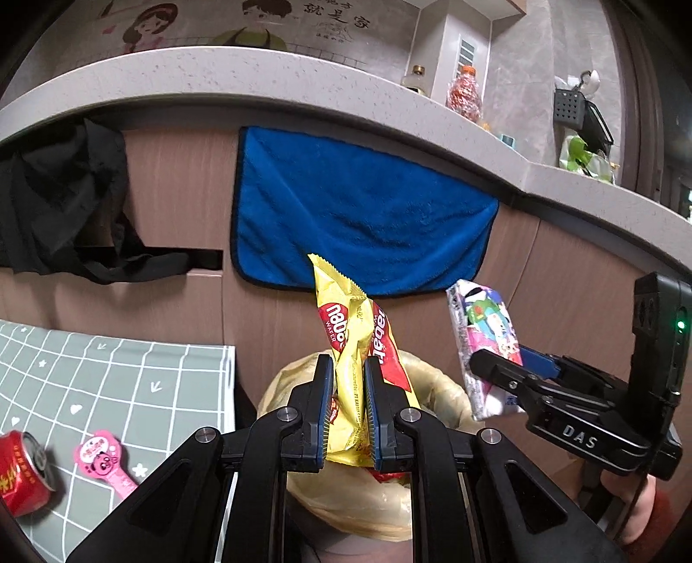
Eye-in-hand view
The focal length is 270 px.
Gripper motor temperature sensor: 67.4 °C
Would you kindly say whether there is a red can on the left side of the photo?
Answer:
Yes, there is.
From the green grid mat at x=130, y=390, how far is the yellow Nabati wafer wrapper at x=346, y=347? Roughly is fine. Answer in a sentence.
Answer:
Taking depth into account, the green grid mat at x=130, y=390 and the yellow Nabati wafer wrapper at x=346, y=347 are 0.25 m apart.
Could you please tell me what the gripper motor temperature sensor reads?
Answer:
The gripper motor temperature sensor reads 67.4 °C.
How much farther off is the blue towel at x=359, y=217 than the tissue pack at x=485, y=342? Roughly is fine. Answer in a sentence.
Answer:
The front-to-back separation from the tissue pack at x=485, y=342 back to the blue towel at x=359, y=217 is 0.11 m.
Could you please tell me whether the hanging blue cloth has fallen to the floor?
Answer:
No, the blue cloth is still hanging from the counter.
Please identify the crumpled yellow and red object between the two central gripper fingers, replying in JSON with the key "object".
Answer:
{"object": "snack wrapper"}
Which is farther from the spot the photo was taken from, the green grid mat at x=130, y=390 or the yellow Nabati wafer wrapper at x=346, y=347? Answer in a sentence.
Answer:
From the camera's viewpoint, the farther of the green grid mat at x=130, y=390 and the yellow Nabati wafer wrapper at x=346, y=347 is the green grid mat.
